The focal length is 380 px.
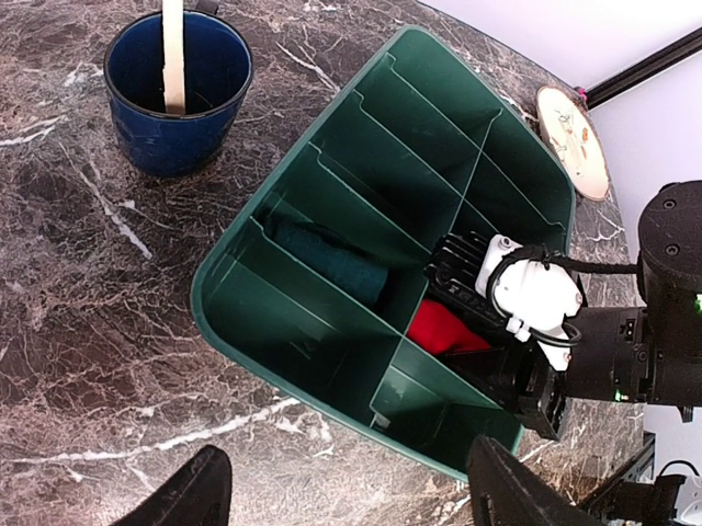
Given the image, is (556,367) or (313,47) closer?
(556,367)

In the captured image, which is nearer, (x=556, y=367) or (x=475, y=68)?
(x=556, y=367)

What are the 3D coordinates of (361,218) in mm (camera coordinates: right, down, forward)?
(13, -30, 248)

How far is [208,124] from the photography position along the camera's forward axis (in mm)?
190

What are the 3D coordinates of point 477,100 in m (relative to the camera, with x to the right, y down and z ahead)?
(0.127, -0.154, 0.315)

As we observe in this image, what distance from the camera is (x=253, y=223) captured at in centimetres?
19.3

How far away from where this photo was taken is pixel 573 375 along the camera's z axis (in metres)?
0.176

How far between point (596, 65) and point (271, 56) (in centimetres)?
67.6

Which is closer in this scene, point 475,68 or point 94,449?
point 94,449

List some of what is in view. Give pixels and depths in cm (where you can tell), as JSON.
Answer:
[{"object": "dark blue cup", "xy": [170, 143], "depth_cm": 19.4}, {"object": "teal sock", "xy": [330, 264]}, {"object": "round pale disc", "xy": [570, 144], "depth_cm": 51.0}]

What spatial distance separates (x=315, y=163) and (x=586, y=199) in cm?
49.4

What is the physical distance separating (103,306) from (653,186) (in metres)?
0.878

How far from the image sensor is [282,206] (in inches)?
10.88

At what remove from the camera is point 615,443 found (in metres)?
0.433

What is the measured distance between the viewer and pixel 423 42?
0.289 meters

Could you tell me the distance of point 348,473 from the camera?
256 millimetres

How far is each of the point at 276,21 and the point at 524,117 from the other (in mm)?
366

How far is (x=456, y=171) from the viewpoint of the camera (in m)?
0.308
